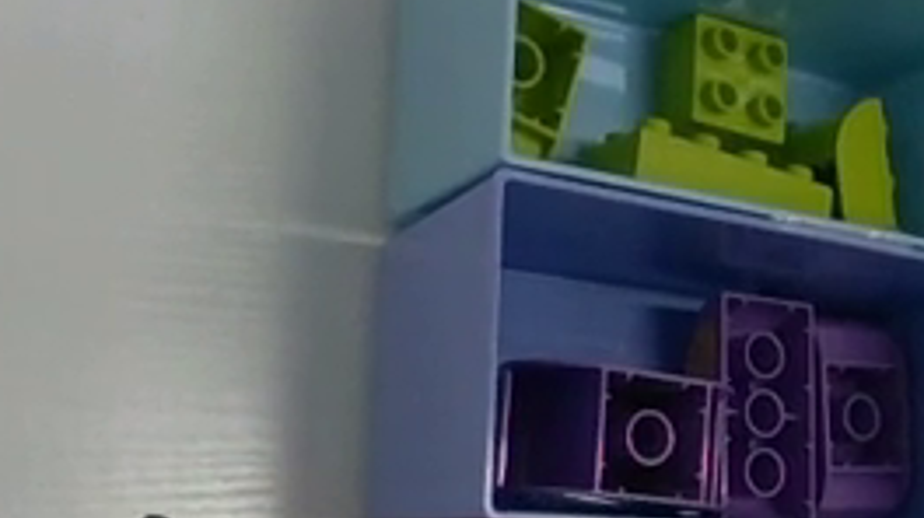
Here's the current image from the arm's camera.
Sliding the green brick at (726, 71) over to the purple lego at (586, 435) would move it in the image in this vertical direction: down.
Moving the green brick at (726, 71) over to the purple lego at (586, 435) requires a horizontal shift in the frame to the left.
